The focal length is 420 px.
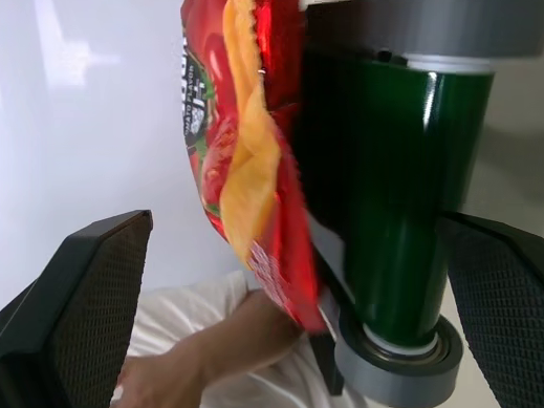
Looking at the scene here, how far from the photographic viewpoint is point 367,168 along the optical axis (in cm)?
10.6

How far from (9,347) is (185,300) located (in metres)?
0.700

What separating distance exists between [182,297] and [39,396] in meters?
0.701

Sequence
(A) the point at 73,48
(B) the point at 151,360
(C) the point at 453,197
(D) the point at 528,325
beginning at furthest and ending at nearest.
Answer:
(A) the point at 73,48, (B) the point at 151,360, (C) the point at 453,197, (D) the point at 528,325

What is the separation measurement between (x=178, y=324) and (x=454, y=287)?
66.1 cm

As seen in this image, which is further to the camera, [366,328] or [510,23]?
[366,328]

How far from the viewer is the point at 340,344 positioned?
0.137 meters

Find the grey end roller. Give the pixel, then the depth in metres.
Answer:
[397, 355], 0.128 metres

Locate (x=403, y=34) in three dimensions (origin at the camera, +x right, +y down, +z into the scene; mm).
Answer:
(28, -36, 87)

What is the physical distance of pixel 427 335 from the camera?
12.8 centimetres

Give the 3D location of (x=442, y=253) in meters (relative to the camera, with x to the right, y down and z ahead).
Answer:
(0.045, 0.013, 0.110)

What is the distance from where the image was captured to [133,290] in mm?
90

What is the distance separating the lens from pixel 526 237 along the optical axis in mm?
79

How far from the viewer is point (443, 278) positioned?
0.119 meters

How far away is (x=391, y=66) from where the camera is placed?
9.2 cm

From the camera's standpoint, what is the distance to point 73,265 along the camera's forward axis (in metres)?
0.069
